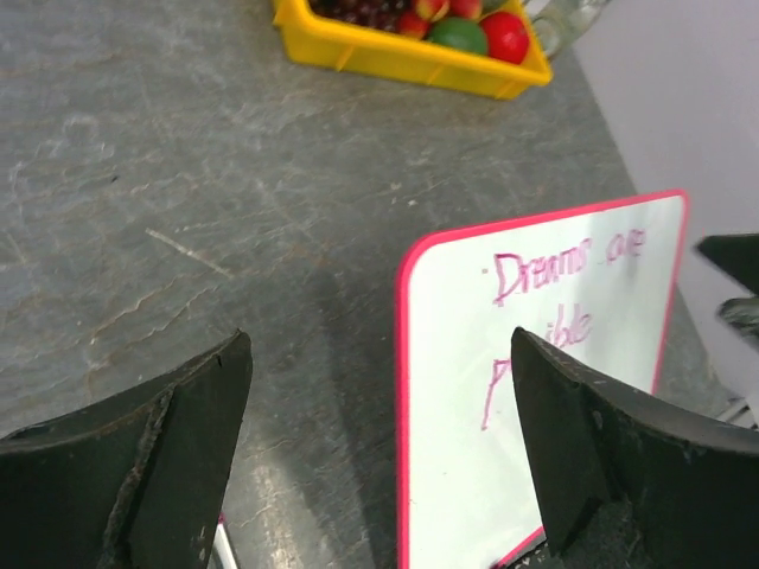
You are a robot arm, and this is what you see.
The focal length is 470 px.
Along the approach axis only, how far from the fingertips to the whiteboard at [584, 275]? -> approximately 13.9 cm
gripper to the whiteboard: go left or go right? -> right
